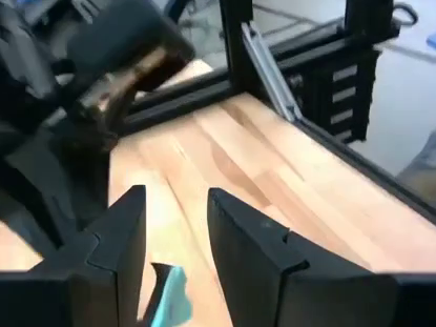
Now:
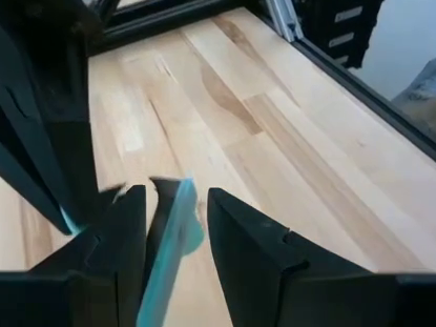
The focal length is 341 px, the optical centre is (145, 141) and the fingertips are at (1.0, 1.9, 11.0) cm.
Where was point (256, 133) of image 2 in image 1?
[266, 206]
